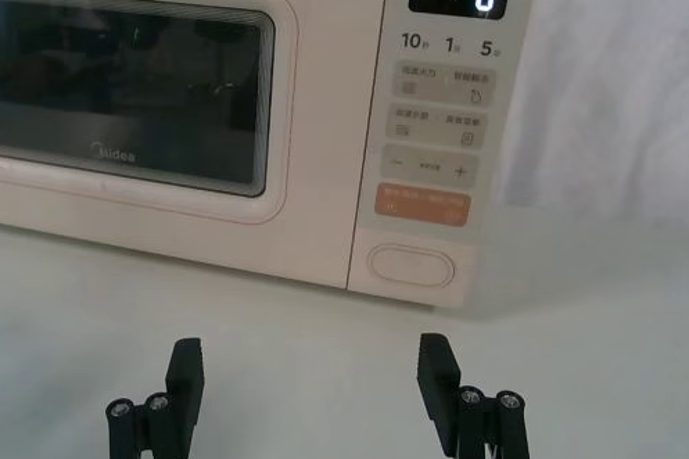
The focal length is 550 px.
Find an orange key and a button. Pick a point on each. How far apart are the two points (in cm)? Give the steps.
Orange key: at (423, 204), depth ≈ 34.6 cm
Button: at (411, 266), depth ≈ 36.4 cm
Offset in the image plane ≈ 4.3 cm
Depth offset = 36.4 - 34.6 = 1.8 cm
Straight-line distance = √(offset in the image plane² + depth offset²) = √(4.3² + 1.8²) = 4.7 cm
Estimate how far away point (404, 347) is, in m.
0.355
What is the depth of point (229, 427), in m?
0.288
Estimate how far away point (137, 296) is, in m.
0.381
